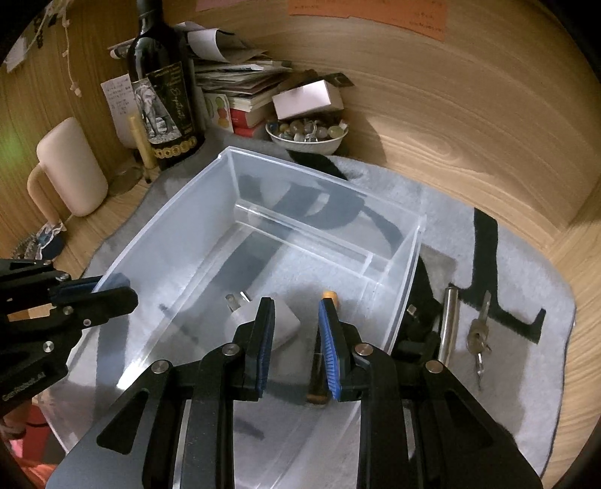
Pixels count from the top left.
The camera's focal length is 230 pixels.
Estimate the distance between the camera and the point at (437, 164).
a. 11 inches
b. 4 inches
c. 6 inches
a.

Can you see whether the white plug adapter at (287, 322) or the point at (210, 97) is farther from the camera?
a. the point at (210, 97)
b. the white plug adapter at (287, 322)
a.

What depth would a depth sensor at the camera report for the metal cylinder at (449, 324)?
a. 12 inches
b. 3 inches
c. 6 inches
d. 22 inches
c.

